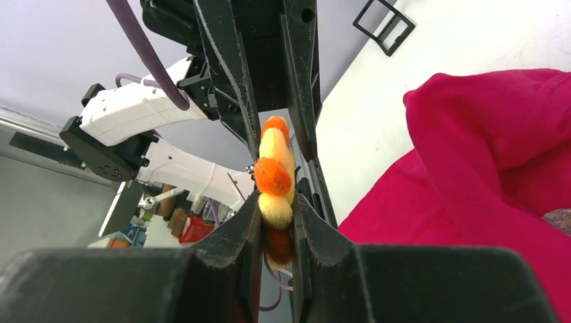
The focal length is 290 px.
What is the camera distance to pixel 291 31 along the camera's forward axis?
0.16m

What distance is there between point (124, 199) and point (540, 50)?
1115mm

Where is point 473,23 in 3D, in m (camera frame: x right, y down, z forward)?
(0.274, -0.198, 0.416)

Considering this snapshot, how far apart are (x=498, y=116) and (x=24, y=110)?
3.092 ft

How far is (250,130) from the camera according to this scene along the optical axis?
15.5 cm

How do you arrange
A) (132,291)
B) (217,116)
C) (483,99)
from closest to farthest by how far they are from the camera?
(132,291)
(483,99)
(217,116)

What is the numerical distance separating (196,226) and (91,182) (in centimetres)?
119.6

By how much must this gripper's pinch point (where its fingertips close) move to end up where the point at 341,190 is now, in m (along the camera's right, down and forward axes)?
(0.113, 0.037, 0.410)

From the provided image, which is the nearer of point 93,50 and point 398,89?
point 398,89

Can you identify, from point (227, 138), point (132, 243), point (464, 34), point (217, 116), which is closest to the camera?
point (217, 116)

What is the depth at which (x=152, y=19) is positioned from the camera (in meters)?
0.25

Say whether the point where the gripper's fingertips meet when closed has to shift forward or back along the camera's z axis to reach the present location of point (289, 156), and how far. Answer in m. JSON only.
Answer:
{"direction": "back", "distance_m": 0.031}

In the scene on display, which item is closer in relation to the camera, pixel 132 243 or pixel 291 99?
pixel 291 99

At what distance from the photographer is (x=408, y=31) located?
0.54 metres

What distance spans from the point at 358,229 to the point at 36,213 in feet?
9.96

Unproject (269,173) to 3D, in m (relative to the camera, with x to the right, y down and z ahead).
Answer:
(-0.005, 0.005, 0.109)

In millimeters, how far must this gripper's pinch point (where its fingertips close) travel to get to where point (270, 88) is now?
90

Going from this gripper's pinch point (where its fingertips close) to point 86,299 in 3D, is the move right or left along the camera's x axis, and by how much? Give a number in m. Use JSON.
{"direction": "left", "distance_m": 0.017}

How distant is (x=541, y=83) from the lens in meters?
0.26

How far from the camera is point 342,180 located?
0.57m

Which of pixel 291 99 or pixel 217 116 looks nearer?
pixel 291 99

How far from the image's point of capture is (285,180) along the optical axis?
0.11m

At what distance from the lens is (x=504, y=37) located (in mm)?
366

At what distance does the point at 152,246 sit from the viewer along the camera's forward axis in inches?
103.65

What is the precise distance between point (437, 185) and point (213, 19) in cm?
22.8

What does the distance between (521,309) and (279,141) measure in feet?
0.31

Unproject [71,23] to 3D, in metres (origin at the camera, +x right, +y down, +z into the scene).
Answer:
(-0.439, -0.284, 0.596)
